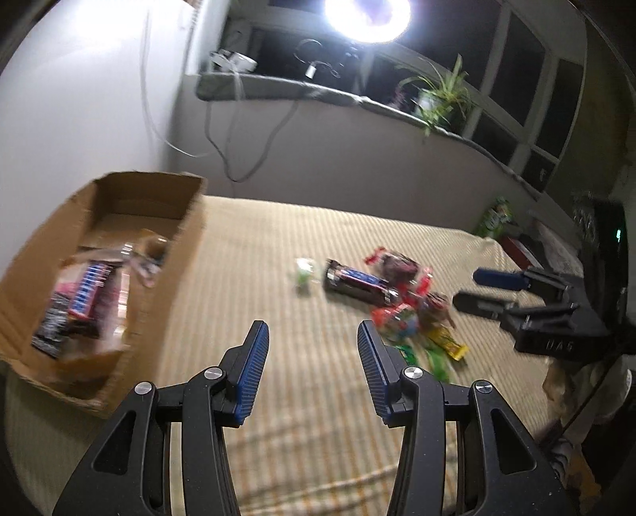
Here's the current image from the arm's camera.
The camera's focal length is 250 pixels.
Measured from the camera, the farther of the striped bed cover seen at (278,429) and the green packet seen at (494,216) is the green packet.
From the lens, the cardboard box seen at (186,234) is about eight inches away.
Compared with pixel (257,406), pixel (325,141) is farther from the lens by eighteen inches.
